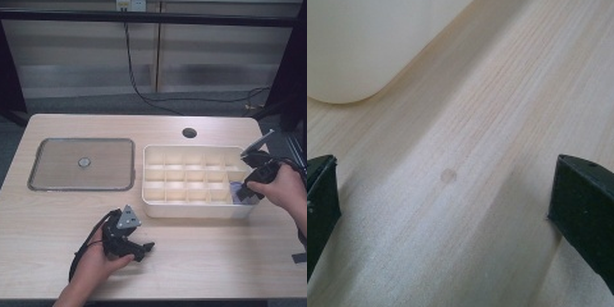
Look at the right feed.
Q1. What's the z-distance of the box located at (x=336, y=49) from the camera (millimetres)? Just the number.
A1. 92

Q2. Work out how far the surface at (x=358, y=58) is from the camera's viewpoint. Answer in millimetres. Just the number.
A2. 100

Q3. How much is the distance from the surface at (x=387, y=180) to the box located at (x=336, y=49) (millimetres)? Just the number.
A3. 50

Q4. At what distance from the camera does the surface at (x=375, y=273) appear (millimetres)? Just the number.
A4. 90

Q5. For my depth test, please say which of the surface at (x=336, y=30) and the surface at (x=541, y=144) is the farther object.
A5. surface at (x=541, y=144)

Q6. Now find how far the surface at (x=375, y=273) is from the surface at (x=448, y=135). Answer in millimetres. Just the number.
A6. 59

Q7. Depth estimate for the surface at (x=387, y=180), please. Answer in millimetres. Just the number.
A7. 106

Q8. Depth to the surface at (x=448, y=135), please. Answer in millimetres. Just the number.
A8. 119

